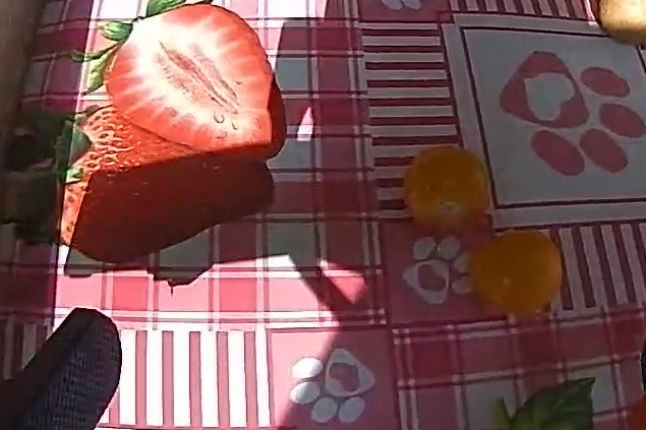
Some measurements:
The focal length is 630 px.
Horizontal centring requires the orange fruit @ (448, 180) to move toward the left.
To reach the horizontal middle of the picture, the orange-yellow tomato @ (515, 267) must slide left.
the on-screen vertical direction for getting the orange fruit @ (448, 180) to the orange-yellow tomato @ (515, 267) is down
